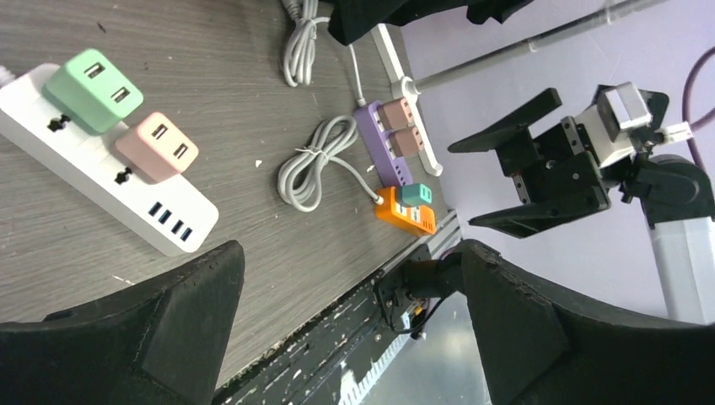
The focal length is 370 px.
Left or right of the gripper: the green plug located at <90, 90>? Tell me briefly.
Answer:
Left, I think.
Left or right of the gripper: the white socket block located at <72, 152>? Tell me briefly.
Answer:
Left, I think.
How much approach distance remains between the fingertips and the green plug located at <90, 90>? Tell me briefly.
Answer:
10.6 cm forward.
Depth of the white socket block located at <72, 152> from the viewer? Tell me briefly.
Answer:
23.9 cm or so.
